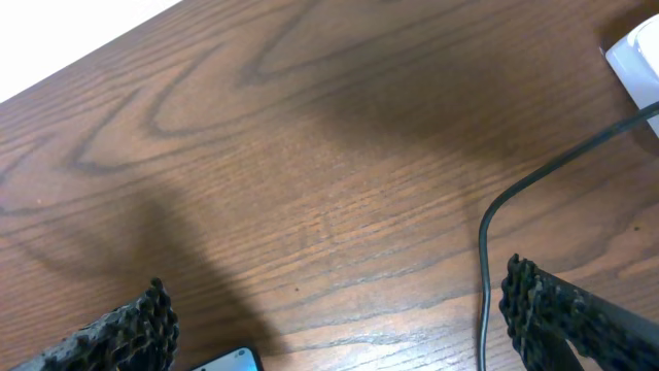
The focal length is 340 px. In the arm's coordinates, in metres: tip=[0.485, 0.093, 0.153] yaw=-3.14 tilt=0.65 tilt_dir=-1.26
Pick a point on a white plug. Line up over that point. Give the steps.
White plug: at (632, 56)
Going straight down, the gripper lands at: (375, 270)
Gap right in the picture ≈ 0.165 m
Gap up in the picture ≈ 0.136 m
Picture right, in the arm's axes = (cos(yaw), sin(yaw)) = (cos(-3.14), sin(-3.14)) = (-1.000, -0.002)
Picture up, in the arm's axes = (-sin(yaw), cos(yaw)) = (0.002, -1.000)
Move = gap right × picture right + gap up × picture up = 0.165 × (-1.000, -0.002) + 0.136 × (0.002, -1.000) = (-0.165, -0.136) m
Goal = tip + move = (0.485, 0.093) + (-0.165, -0.136) = (0.320, -0.043) m
Length of the move = √((-0.165)² + (-0.136)²) = 0.214 m
Lined up before moving (within 0.02 m)? 0.214 ≥ 0.02, so no
